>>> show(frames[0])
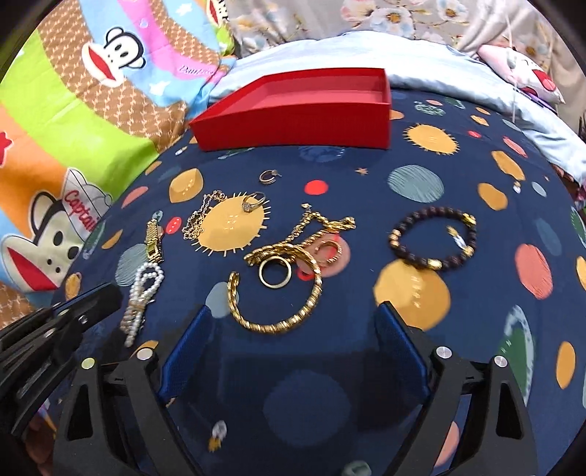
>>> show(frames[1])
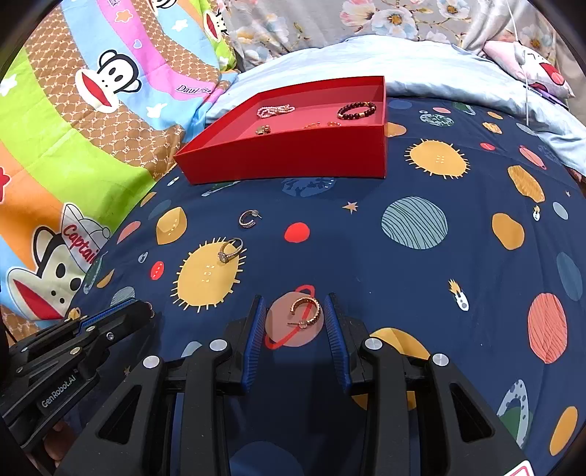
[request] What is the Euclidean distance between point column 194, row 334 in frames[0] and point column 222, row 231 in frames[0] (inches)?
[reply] 4.0
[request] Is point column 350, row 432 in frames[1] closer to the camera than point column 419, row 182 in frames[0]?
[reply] Yes.
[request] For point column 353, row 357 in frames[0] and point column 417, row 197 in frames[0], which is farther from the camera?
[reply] point column 417, row 197 in frames[0]
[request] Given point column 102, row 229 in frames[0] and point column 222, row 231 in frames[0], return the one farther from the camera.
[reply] point column 102, row 229 in frames[0]
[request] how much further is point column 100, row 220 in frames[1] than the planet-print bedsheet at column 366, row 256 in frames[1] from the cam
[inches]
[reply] 4.8
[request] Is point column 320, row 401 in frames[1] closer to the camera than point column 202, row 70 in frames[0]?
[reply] Yes.
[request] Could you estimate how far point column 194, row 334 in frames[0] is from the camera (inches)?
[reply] 3.6
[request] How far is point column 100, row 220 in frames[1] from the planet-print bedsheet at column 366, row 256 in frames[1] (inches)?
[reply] 14.9
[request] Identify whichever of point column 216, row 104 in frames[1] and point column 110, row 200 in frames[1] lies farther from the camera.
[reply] point column 216, row 104 in frames[1]
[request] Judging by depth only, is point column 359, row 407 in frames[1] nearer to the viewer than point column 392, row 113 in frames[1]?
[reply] Yes.
